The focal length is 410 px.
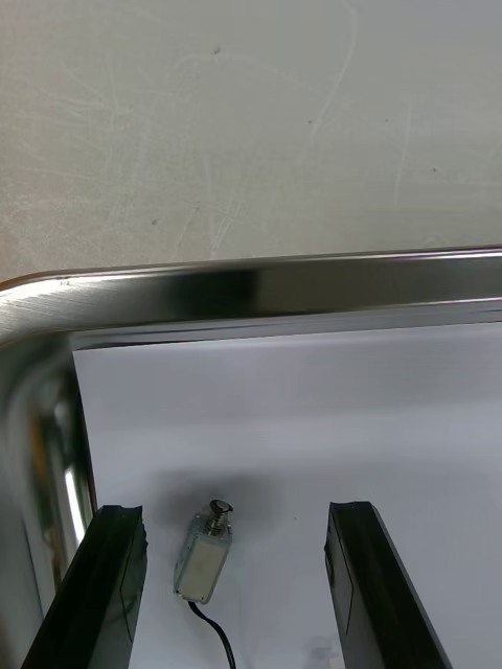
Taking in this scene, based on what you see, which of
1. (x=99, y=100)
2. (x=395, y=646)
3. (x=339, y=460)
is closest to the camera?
(x=395, y=646)

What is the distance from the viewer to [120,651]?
79mm

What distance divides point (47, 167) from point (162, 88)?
0.04 meters

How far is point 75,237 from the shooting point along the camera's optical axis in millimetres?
109

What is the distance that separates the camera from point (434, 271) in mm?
85

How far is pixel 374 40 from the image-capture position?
105 mm

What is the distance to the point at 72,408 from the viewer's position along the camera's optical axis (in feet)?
0.37

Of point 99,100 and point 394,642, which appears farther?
point 99,100

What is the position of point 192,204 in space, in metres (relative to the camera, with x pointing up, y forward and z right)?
(0.032, 0.110, -0.013)

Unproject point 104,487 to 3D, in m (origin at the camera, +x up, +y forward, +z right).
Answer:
(-0.048, 0.119, -0.040)

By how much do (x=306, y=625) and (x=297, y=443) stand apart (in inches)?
2.59

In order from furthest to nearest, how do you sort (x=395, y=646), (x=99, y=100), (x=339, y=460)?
(x=339, y=460) → (x=99, y=100) → (x=395, y=646)

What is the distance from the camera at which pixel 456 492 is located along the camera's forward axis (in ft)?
0.42

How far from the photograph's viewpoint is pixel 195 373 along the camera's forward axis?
4.52 inches

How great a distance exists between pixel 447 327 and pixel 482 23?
81 millimetres

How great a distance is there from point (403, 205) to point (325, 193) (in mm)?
22

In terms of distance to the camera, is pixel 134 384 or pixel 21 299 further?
pixel 134 384

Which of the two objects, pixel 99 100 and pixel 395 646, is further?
pixel 99 100

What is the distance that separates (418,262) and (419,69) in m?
0.06

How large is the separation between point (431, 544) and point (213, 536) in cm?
7.2

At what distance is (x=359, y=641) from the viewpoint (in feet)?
0.24

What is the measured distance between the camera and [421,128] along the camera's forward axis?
0.11 metres

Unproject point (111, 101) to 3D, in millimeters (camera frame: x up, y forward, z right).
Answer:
(57, 104, -33)
